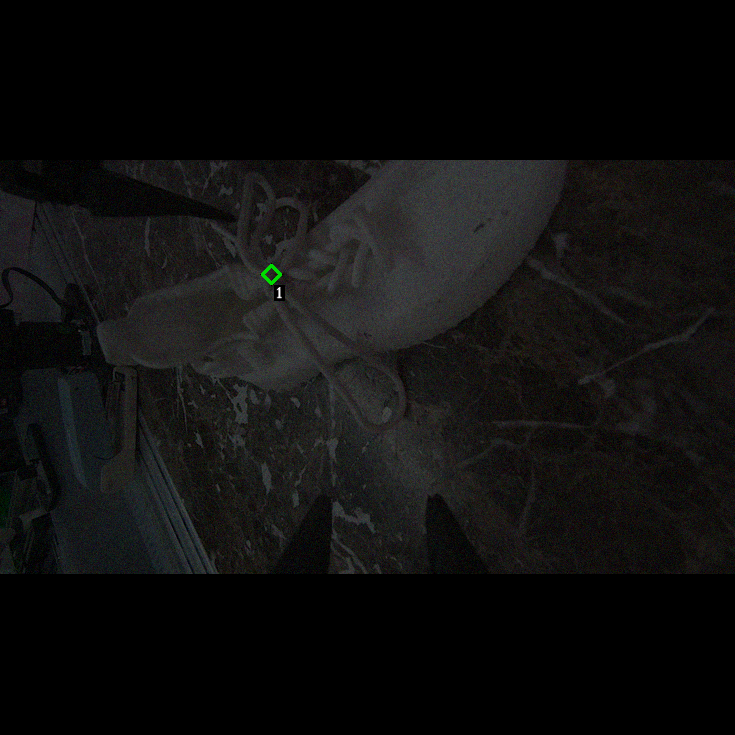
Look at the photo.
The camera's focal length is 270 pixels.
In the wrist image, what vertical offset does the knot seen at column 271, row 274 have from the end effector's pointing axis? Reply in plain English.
About 2.3 inches up.

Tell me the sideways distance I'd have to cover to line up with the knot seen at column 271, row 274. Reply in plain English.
2.1 inches left, approximately.

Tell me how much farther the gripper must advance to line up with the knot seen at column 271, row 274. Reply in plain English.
Something like 3.3 inches.

